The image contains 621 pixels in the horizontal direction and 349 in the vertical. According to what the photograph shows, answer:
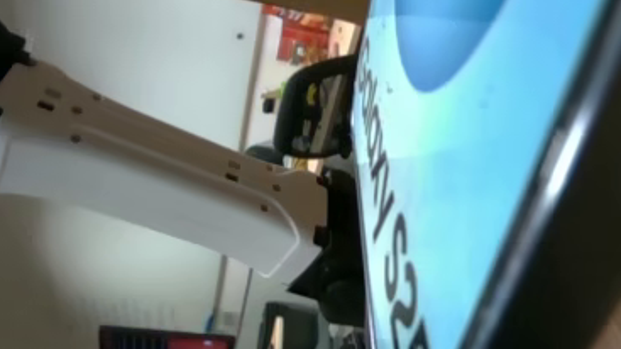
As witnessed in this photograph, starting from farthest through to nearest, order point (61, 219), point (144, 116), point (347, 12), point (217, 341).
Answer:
1. point (61, 219)
2. point (217, 341)
3. point (347, 12)
4. point (144, 116)

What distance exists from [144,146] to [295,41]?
1.808 meters

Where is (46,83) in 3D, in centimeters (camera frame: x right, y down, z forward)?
(-14.0, -4.9, 31.6)

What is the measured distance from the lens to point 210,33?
7.054 feet

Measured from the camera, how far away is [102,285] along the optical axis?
2.717 m

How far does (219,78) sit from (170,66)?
18.9cm

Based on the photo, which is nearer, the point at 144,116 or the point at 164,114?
the point at 144,116

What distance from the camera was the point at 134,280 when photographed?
8.874ft

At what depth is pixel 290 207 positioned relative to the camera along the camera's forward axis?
349 millimetres

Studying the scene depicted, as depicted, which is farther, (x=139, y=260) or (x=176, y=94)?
(x=139, y=260)

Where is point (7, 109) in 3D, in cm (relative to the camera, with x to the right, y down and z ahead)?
(-15.0, -3.3, 29.7)

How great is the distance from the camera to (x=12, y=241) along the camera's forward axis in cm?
261.0

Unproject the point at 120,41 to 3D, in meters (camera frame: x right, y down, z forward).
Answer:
(-0.706, -0.504, 2.182)

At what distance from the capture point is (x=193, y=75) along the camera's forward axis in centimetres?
222.9

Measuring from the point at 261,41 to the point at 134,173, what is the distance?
1.867m

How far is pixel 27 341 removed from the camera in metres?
2.858

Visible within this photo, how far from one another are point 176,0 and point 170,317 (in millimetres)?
1526

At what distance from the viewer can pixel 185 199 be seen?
32.7 cm

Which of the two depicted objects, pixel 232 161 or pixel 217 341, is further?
pixel 217 341

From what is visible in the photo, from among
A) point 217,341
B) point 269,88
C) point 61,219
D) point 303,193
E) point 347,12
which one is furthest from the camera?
point 61,219

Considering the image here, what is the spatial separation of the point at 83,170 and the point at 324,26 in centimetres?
182.3

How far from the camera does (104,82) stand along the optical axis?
7.402 feet

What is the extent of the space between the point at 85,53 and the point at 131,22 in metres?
0.223
